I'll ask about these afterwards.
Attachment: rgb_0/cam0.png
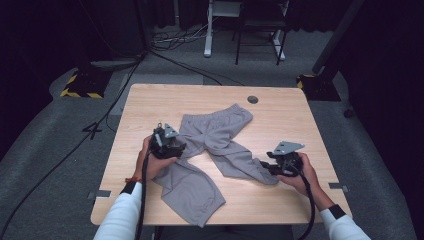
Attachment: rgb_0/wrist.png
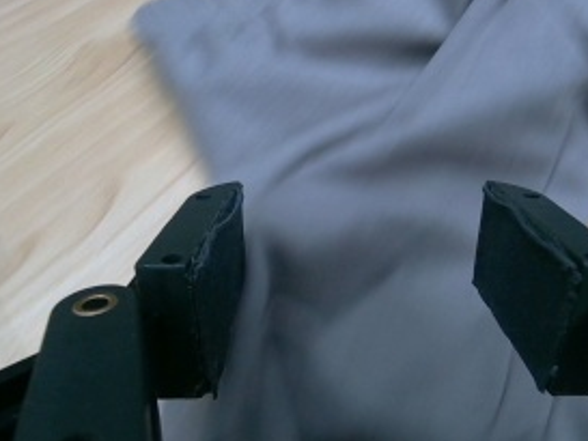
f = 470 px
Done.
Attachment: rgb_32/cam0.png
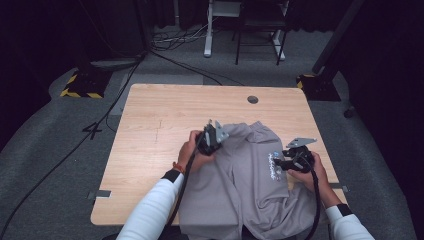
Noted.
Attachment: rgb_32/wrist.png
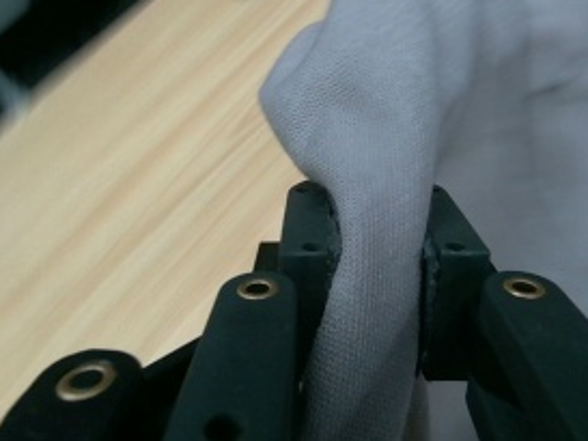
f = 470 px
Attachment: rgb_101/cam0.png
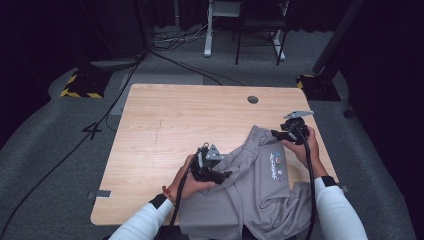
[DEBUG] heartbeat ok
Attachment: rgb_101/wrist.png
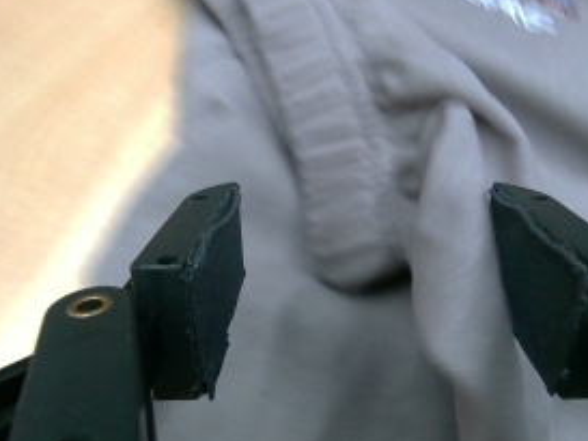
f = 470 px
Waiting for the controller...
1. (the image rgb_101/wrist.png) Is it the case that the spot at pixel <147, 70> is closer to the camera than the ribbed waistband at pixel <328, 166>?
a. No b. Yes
a. No
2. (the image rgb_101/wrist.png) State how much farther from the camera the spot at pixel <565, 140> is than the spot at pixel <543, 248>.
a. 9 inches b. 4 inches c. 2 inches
b. 4 inches
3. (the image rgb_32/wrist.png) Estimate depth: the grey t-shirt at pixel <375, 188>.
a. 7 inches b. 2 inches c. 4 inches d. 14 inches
c. 4 inches
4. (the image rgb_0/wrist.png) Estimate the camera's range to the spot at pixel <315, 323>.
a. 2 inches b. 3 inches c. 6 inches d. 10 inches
c. 6 inches
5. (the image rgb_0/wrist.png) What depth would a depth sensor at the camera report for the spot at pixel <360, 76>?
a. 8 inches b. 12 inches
a. 8 inches
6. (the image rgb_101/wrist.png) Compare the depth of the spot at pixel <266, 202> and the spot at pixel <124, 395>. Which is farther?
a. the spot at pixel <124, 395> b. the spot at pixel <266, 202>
b. the spot at pixel <266, 202>
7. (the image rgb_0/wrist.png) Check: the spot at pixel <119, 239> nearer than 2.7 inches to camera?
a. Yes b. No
b. No
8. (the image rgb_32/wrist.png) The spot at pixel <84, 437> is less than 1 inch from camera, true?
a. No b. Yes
a. No
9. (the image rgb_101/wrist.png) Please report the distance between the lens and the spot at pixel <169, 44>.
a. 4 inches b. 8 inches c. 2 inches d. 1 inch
b. 8 inches
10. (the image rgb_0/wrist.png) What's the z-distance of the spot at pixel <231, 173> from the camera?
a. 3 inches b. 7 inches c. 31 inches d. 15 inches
b. 7 inches
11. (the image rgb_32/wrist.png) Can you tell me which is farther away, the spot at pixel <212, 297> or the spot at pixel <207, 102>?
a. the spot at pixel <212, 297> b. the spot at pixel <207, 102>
b. the spot at pixel <207, 102>
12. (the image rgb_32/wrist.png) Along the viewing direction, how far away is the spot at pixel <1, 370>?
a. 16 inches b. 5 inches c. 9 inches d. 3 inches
c. 9 inches
